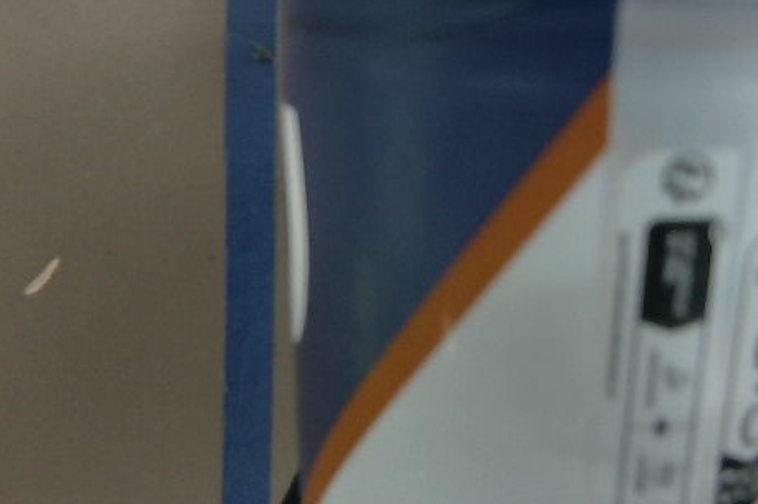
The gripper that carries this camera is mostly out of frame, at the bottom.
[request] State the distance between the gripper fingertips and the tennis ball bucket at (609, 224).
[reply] My estimate: 0.100 meters.
